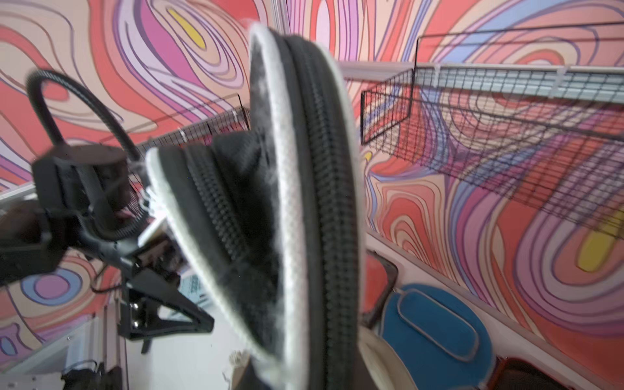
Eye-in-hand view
From this vantage point, how far off is the spot at column 396, row 174? No need to be exact. Spell it out.
Answer:
five hundred ninety-four millimetres
Which is closer to the camera if you compare the spot at column 549, row 37 and the spot at column 53, row 337?
Answer:
the spot at column 549, row 37
i need the depth for the spot at column 189, row 120
No need to be exact. Spell it out.
Answer:
six hundred twelve millimetres
What's the camera depth reading for the spot at column 285, row 322? No need to be exact. Spell it out.
Answer:
fifty-five millimetres
Tell me how far into the scene the spot at column 211, row 51 sits, measured from the camera. No need to be exact. Spell it out.
Answer:
five hundred eighty-six millimetres
Between the spot at column 53, row 337 and the spot at column 189, row 120, what's the distance? No need to be exact. Spell it out.
Answer:
six hundred sixty-eight millimetres
How far is the spot at column 477, row 18 from me, looking through this camera? No need to be exact. Spell it out.
Answer:
three hundred forty-seven millimetres
